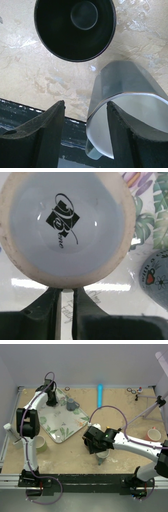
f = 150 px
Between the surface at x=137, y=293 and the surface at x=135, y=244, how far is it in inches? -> 2.6 inches
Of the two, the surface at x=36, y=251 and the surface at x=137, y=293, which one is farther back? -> the surface at x=137, y=293
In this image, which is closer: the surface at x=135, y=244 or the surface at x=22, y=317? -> the surface at x=22, y=317
